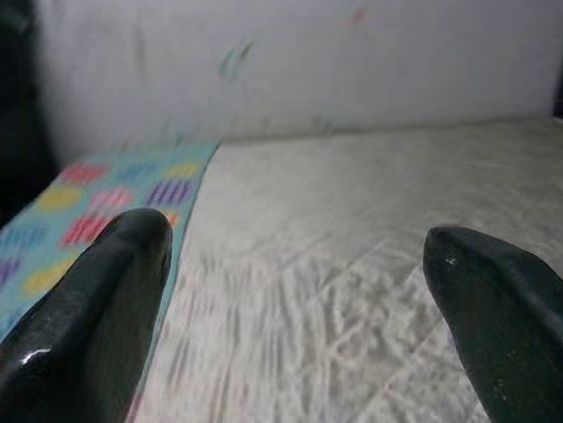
### Which would the camera see as farther away: the spot at (18, 276) or the spot at (151, 371)?
spot at (18, 276)

### Given 3 cm, is the spot at (551, 358) nearer the camera than that?
No

### Which object has the greater depth, the spot at (524, 181) or the spot at (534, 309)?
spot at (524, 181)

